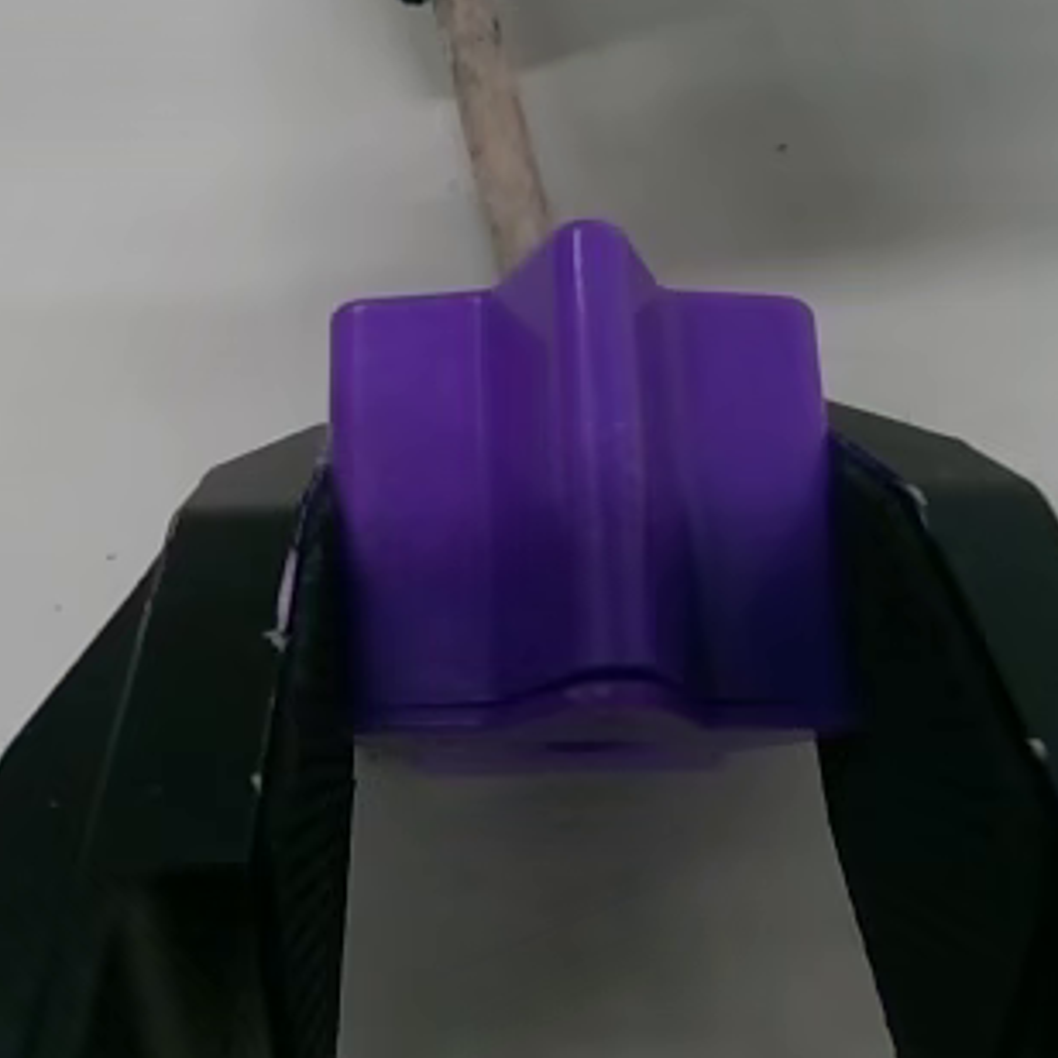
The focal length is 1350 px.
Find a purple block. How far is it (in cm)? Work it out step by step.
Pixel: (578, 451)
Endpoints: (340, 514), (830, 478)
Size in pixels = √((830 - 340)² + (514 - 478)²) = 491 px
True size ≈ 3.0 cm
Depth = focal length · true size / size in pixels = 1350 · 3.0 / 491 = 8.2 cm
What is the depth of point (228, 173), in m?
0.117
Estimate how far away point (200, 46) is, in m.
0.121
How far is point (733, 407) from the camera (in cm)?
8.4
